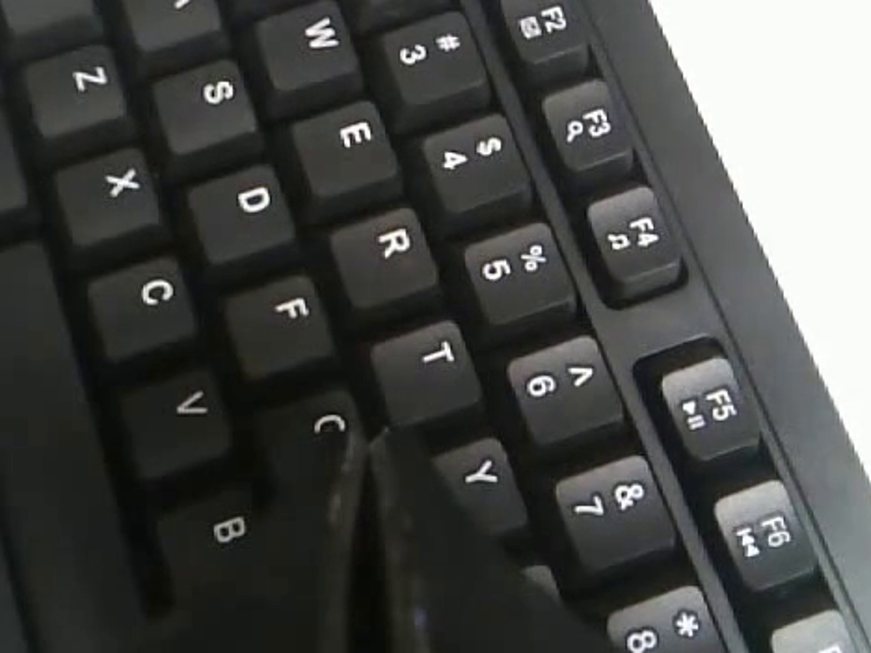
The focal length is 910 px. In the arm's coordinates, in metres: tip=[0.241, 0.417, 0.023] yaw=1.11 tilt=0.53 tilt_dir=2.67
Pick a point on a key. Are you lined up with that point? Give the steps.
Key: at (47, 15)
Where the gripper would land: (361, 537)
Offset right in the picture ~ -0.053 m
Offset up in the picture ~ 0.083 m
Picture right, in the arm's axes = (cos(yaw), sin(yaw)) = (cos(1.11), sin(1.11)) = (0.445, 0.896)
Picture up, in the arm's axes = (-sin(yaw), cos(yaw)) = (-0.896, 0.445)
Move = offset right * picture right + offset up * picture up = -0.053 * (0.445, 0.896) + 0.083 * (-0.896, 0.445) = (-0.098, -0.011) m
Target = tip + move = (0.241, 0.417) + (-0.098, -0.011) = (0.143, 0.406) m
Length of the move = sqrt((-0.098)**2 + (-0.011)**2) = 0.099 m
Lined up (within 0.02 m)? 0.099 >= 0.02, so no
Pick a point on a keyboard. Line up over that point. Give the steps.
Keyboard: at (209, 177)
Where the gripper would land: (361, 537)
Offset right in the picture ~ -0.025 m
Offset up in the picture ~ 0.056 m
Picture right, in the arm's axes = (cos(yaw), sin(yaw)) = (cos(1.11), sin(1.11)) = (0.445, 0.896)
Picture up, in the arm's axes = (-sin(yaw), cos(yaw)) = (-0.896, 0.445)
Move = offset right * picture right + offset up * picture up = -0.025 * (0.445, 0.896) + 0.056 * (-0.896, 0.445) = (-0.061, 0.003) m
Target = tip + move = (0.241, 0.417) + (-0.061, 0.003) = (0.180, 0.420) m
Length of the move = sqrt((-0.061)**2 + 0.003**2) = 0.061 m
Lined up already (within 0.02 m)? 0.061 >= 0.02, so no
